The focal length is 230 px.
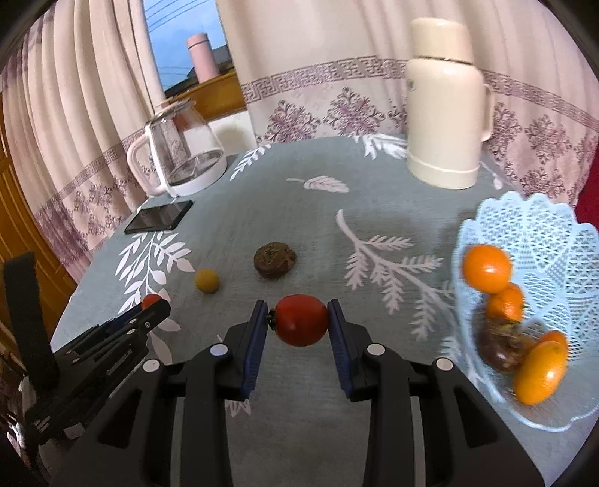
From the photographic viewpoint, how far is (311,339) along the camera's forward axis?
0.110 meters

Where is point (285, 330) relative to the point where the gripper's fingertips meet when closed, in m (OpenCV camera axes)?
(-0.007, 0.005, -0.019)

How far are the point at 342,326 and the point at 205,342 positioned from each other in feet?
0.489

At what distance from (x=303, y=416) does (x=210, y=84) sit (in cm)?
71.2

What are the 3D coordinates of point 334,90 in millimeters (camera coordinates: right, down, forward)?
(86, -359, 435)

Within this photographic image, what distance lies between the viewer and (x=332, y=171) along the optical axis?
1.160 ft

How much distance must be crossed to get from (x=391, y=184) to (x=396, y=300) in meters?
0.188

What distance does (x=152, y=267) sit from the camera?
289mm

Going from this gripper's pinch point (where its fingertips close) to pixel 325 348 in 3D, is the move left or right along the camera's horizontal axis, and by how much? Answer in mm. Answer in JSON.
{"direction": "right", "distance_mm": 21}

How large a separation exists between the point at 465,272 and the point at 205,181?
45.6cm

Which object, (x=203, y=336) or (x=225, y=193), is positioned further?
(x=225, y=193)

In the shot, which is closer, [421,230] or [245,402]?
[245,402]

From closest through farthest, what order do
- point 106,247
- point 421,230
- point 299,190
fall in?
1. point 421,230
2. point 299,190
3. point 106,247

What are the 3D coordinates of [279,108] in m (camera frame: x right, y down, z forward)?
(-0.043, -0.330, 0.480)

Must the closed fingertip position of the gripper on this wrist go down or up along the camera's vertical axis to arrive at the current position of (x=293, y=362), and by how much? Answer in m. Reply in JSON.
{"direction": "down", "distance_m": 0.052}

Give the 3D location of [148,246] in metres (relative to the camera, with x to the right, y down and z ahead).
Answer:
(-0.248, 0.000, 0.329)

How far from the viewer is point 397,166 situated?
13.33 inches

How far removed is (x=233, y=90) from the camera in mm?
493

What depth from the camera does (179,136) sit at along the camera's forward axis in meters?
0.381

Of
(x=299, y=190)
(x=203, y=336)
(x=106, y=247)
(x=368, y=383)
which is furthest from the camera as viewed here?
(x=106, y=247)

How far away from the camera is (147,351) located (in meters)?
0.125

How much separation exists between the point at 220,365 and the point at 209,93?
2.211ft

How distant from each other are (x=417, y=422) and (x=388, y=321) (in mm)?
85

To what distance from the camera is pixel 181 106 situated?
0.342 m

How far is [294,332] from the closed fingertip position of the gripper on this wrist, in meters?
0.021

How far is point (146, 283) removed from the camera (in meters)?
0.266

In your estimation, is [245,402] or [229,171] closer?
[245,402]
